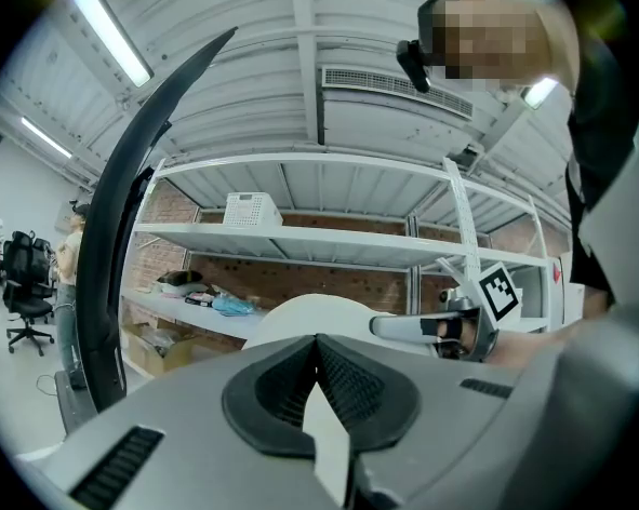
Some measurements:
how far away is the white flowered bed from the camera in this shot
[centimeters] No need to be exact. The camera can't see the white flowered bed from here.
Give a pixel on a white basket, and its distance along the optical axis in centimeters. x=252, y=211, 77 centimetres
